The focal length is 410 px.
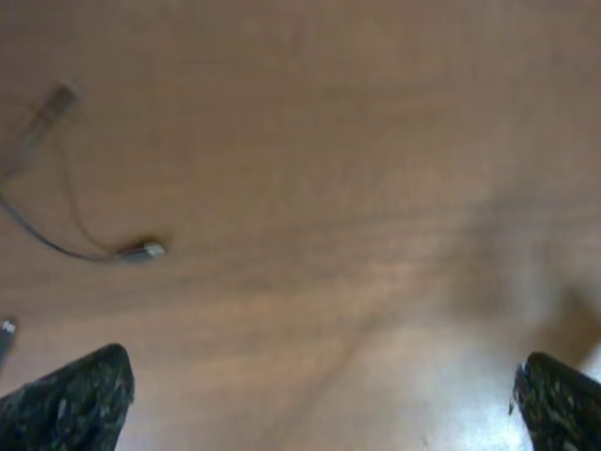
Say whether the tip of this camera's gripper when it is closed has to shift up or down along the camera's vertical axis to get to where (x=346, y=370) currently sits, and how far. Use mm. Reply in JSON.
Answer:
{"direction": "down", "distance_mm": 93}

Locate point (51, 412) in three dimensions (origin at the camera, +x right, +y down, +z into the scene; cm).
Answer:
(-4.1, 3.1, 7.1)

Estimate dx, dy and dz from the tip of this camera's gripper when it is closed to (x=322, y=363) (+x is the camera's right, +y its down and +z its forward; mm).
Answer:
(12, 87, 259)

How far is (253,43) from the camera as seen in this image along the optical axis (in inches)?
14.19

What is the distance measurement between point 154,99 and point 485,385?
1.270ft

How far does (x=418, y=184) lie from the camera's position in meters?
0.360

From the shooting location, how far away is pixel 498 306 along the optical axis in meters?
0.359

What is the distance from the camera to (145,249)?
1.156 ft

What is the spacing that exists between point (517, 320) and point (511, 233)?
0.080 m

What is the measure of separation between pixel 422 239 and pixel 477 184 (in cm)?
7.3

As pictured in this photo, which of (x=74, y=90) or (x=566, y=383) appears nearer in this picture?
(x=566, y=383)

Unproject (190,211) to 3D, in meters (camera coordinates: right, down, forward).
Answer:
(-0.092, -0.012, 0.355)

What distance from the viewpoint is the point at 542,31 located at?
1.207ft

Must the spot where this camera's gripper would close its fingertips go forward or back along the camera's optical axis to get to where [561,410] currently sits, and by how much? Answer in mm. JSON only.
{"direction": "back", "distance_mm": 18}

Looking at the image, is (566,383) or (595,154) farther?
(595,154)

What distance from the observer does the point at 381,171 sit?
36.0cm

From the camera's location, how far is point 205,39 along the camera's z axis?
1.180 feet

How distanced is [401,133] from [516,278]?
17.2 cm

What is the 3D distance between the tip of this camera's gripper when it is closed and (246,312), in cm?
26.7

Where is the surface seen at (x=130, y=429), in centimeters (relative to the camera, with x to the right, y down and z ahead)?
(-14.0, 16.9, 34.8)

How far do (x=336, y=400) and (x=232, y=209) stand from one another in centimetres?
18.9

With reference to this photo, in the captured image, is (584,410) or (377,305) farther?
(377,305)

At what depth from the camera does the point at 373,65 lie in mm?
363

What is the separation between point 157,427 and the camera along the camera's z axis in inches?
13.74

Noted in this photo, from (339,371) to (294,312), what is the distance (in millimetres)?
66
